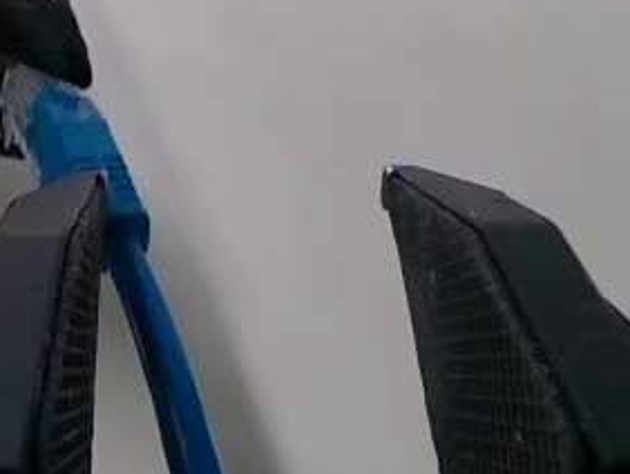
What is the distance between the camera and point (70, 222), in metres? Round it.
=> That's 0.08 metres.
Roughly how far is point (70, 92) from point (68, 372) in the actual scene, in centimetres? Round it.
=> Approximately 8 centimetres.
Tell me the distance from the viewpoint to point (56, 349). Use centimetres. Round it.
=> Somewhere near 7 centimetres.
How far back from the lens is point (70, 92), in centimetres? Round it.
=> It's 13 centimetres away.
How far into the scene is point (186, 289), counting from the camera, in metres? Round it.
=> The depth is 0.20 metres.
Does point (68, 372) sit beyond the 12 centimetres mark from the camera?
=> No.
